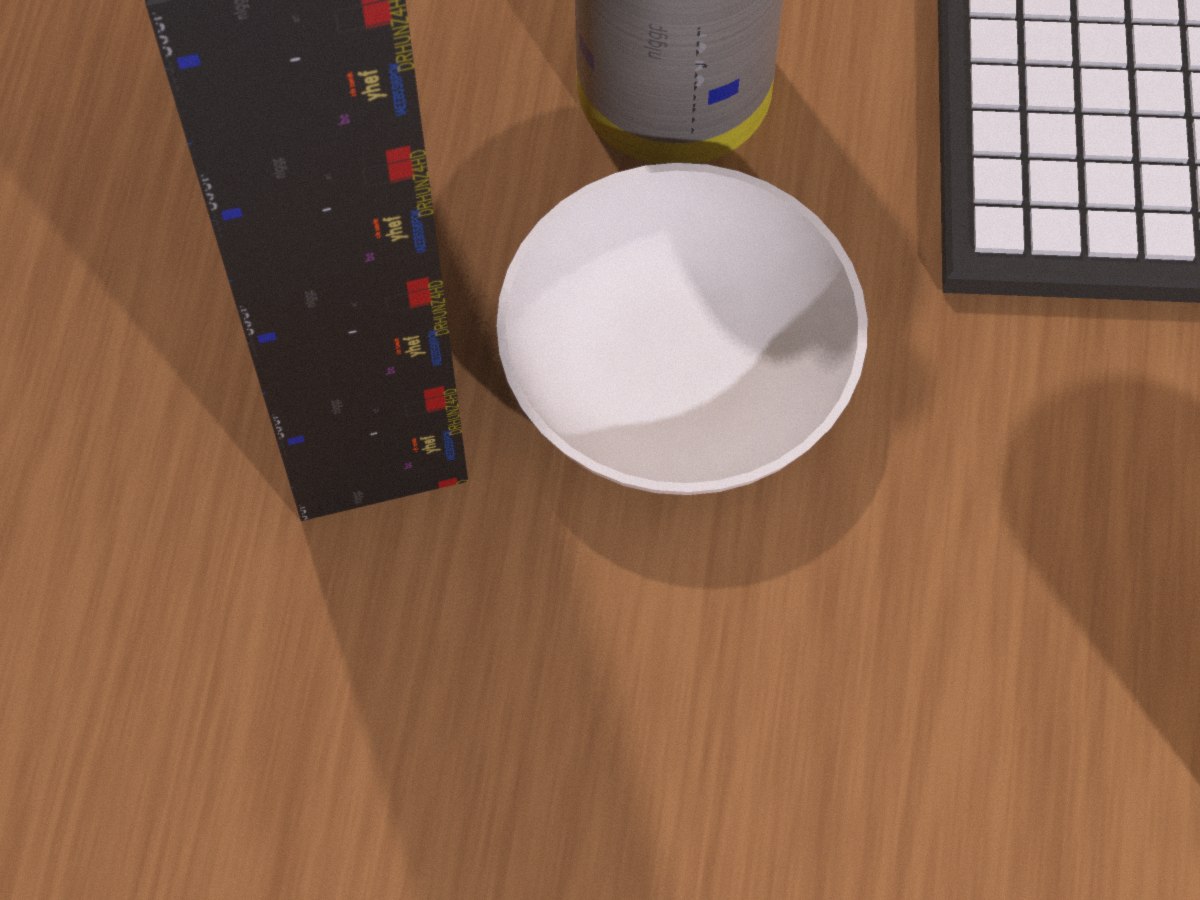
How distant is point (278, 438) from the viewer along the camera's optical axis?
2.340 feet

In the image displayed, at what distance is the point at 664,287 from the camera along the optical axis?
80.3 centimetres

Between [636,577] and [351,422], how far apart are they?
11.1cm

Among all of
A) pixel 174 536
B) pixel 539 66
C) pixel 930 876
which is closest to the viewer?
pixel 930 876

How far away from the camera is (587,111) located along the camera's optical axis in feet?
2.725

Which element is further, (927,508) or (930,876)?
(927,508)

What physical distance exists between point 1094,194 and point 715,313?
0.442ft

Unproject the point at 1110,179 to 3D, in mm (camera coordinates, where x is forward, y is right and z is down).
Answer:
(805, 173, -92)

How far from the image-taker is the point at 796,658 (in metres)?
0.752

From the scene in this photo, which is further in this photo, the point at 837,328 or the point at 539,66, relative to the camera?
the point at 539,66

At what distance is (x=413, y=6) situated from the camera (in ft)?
2.808

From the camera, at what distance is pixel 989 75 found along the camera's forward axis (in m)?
0.823

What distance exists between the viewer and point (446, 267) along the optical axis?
2.661 feet

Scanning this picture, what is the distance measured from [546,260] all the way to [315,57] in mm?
249

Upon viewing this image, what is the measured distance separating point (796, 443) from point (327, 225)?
207mm

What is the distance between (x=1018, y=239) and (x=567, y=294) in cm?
15.3

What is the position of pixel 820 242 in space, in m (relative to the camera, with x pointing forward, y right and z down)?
(0.782, 0.073, -0.068)

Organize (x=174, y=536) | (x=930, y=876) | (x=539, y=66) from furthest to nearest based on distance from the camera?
(x=539, y=66) → (x=174, y=536) → (x=930, y=876)

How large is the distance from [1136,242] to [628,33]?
0.185 meters

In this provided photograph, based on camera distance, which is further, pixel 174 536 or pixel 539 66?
pixel 539 66

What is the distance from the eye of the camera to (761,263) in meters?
0.799

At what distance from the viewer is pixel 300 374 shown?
2.232 feet

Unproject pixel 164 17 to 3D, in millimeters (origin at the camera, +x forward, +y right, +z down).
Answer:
(517, -95, -94)
